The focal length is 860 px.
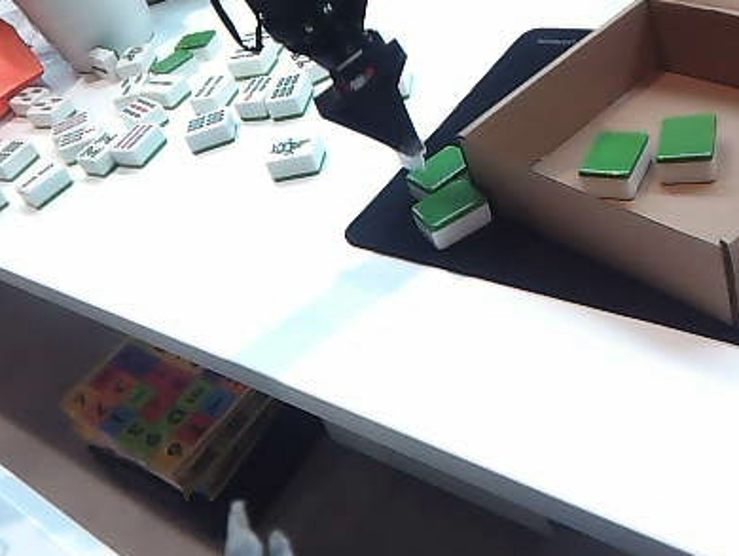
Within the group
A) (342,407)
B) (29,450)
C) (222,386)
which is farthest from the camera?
(29,450)

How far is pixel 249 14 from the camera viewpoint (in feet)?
3.354

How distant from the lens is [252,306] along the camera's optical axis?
612 mm

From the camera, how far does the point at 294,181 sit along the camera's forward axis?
2.342ft

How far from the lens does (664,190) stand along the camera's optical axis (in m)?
0.552

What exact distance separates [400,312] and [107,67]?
2.070 feet

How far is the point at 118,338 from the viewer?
6.149 ft

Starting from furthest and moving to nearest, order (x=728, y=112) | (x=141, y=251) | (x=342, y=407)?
1. (x=141, y=251)
2. (x=728, y=112)
3. (x=342, y=407)

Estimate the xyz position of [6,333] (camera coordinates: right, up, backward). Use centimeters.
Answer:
(-85.9, -13.0, -203.2)

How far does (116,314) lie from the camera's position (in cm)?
66.3

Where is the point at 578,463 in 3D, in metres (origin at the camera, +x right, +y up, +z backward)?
(0.104, -0.092, -0.438)

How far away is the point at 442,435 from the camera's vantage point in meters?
0.479

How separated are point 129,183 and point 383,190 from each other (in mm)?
284

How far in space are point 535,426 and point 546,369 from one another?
38 millimetres

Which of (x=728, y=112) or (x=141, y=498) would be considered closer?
(x=728, y=112)

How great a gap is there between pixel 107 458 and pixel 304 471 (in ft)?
1.225

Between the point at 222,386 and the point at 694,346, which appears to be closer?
the point at 694,346

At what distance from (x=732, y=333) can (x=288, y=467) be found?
1114mm

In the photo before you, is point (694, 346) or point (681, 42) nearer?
point (694, 346)

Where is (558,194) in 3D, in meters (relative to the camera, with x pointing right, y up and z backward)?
(0.112, 0.050, -0.513)

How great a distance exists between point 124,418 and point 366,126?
107.8 cm

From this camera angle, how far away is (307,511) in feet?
4.658

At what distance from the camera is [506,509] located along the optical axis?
130.6 cm
